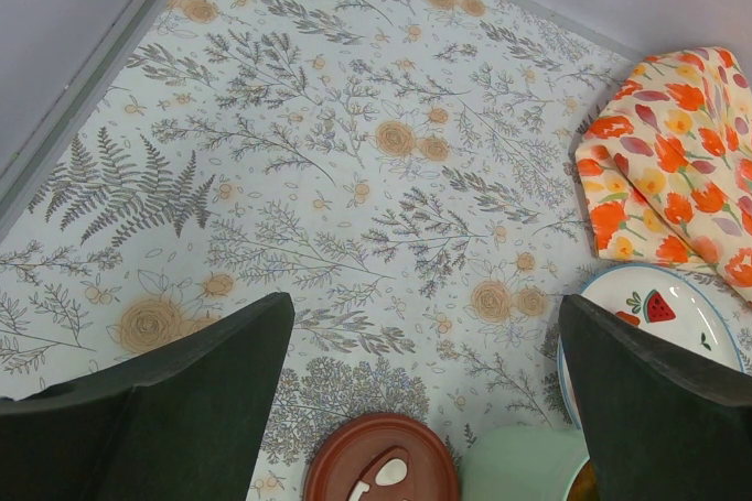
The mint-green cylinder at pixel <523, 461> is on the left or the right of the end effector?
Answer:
right
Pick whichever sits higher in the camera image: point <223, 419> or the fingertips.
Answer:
the fingertips
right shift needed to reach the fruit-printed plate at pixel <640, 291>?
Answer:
yep
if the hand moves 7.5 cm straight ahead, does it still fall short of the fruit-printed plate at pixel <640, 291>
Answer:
yep
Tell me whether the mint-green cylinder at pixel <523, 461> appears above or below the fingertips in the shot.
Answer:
below
